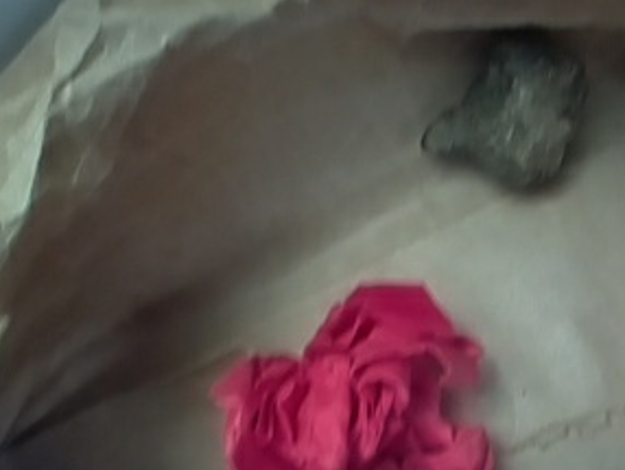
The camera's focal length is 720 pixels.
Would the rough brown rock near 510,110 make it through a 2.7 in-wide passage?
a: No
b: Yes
b: Yes
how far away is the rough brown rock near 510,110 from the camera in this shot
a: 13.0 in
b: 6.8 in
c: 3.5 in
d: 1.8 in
b: 6.8 in
